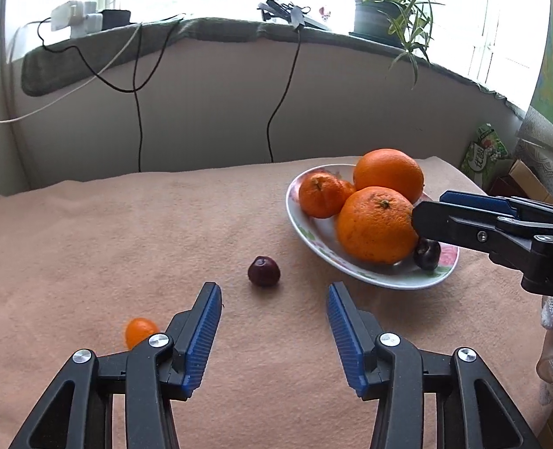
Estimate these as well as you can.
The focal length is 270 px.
### Which is at less depth: the spot at pixel (461, 308) or the spot at pixel (157, 218)? Tell me briefly.
Closer: the spot at pixel (461, 308)

### Give the depth of the spot at pixel (179, 370) relative to the camera. Tell me briefly.
Close to 6.8 centimeters.

### Can you tell me which is farther away, the spot at pixel (442, 295) or the spot at pixel (282, 407)? Tell me briefly.
That would be the spot at pixel (442, 295).

### what depth is the spot at pixel (147, 143) at
Tell me briefly.
40.9 centimeters.

